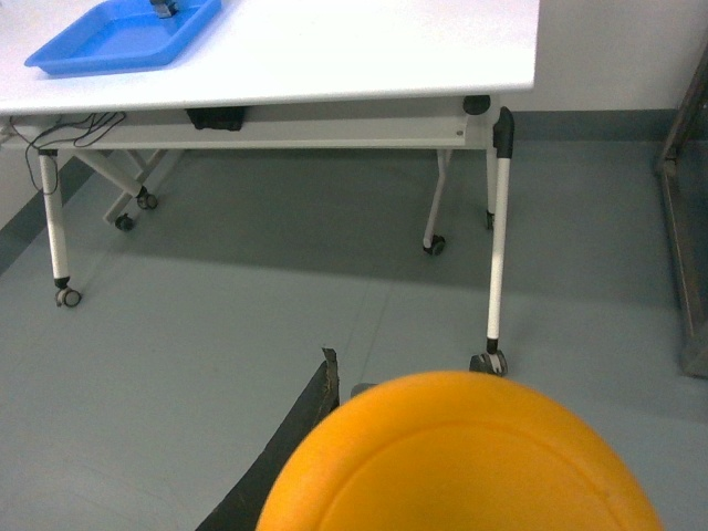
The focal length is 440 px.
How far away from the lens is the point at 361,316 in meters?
1.21

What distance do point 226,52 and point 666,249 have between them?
113.2 cm

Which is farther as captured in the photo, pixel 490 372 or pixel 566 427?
pixel 490 372

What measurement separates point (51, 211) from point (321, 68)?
1164 millimetres

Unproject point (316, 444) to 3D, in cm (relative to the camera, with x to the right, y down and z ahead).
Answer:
(-0.8, 2.8, 7.3)

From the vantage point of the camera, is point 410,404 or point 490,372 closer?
point 410,404

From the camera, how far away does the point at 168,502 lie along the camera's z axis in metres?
1.03

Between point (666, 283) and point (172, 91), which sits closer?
point (172, 91)

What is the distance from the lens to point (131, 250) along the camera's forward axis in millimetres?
1567

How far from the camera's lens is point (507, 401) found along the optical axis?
74 mm

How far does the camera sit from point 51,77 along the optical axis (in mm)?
795

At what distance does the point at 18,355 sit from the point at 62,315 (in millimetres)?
165

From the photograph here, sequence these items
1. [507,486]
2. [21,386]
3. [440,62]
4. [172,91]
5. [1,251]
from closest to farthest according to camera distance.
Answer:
[507,486] → [440,62] → [172,91] → [21,386] → [1,251]

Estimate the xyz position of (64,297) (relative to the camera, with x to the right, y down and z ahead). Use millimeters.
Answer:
(-974, 67, 1439)

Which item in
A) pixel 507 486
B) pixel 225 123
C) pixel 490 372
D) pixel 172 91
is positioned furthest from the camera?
pixel 490 372

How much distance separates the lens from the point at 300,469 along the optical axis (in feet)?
0.23

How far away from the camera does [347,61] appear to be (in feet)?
1.97

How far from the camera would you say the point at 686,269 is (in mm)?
1018

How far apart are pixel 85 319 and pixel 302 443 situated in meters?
1.60

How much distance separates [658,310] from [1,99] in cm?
143.1

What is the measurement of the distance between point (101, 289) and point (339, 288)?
2.745 ft

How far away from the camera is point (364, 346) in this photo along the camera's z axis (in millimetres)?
1153

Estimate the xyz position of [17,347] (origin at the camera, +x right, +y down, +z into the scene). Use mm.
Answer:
(-1099, 227, 1400)
